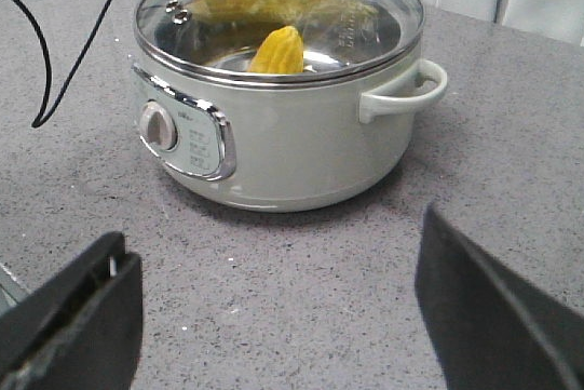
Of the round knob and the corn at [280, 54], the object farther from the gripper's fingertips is the corn.
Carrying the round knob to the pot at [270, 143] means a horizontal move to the right in the frame.
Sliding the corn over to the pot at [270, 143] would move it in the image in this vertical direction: down.
